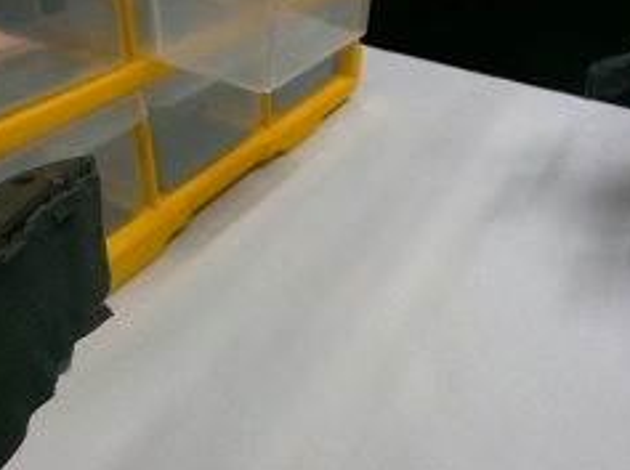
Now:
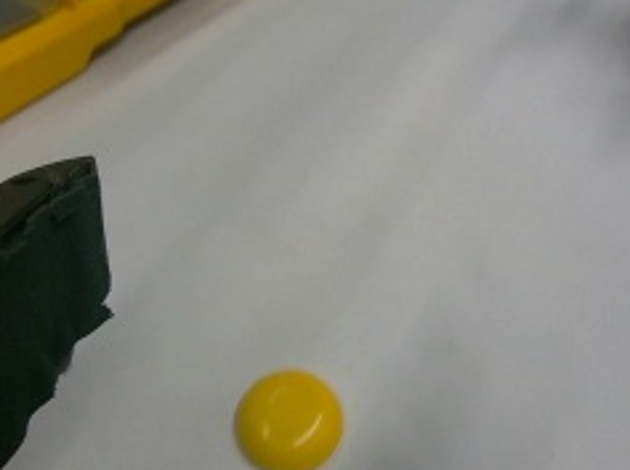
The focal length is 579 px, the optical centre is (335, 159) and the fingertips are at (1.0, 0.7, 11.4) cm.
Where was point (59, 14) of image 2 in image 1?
[146, 213]
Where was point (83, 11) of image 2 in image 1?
[163, 208]
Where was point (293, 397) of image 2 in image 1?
out of view
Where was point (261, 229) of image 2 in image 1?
[296, 385]
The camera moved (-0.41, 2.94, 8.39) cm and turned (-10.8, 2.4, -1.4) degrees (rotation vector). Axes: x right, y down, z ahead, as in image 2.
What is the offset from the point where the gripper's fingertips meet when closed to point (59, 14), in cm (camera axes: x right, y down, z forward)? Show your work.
Match in image 1: (146, 213)
Lens distortion: small
Corrected for the turn = (146, 213) rotated by (10.8, -2.4, 1.4) degrees = (119, 98)
Shift in y = 98 - 14 = 84 px
Pixels from centre = 98 - 159 = -61 px
Depth = (focal length · move down - pixels from centre · move ahead) / shift = (579 · 2.94 - (-61) · 8.39) / 84 = (1702.26 - (-511.79)) / 84 = 2214.05 / 84 = 26.4 cm
Right of the camera = (x - centre x) · depth / focal length = (59 - 335) · 26.4 / 579 = -12.6 cm
Down from the camera = (y - centre y) · depth / focal length = (14 - 159) · 26.4 / 579 = -6.6 cm
From the fingertips = (right, down, depth) - fingertips = (-12.6, -6.6, 26.4) - (1.0, 0.7, 11.4) = (-13.6, -7.3, 15.0) cm
Between the fingers? no
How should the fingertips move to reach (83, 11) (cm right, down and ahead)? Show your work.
Match in image 1: (163, 208)
Lens distortion: small
Corrected for the turn = (163, 208) rotated by (10.8, -2.4, 1.4) degrees = (136, 94)
Shift in y = 94 - 11 = 83 px
Pixels from centre = 94 - 159 = -65 px
Depth = (focal length · move down - pixels from centre · move ahead) / shift = (579 · 2.94 - (-65) · 8.39) / 83 = (1702.26 - (-545.35)) / 83 = 2247.61 / 83 = 27.1 cm
Right of the camera = (x - centre x) · depth / focal length = (83 - 335) · 27.1 / 579 = -11.8 cm
Down from the camera = (y - centre y) · depth / focal length = (11 - 159) · 27.1 / 579 = -6.9 cm
From the fingertips = (right, down, depth) - fingertips = (-11.8, -6.9, 27.1) - (1.0, 0.7, 11.4) = (-12.8, -7.6, 15.7) cm
Between the fingers? no
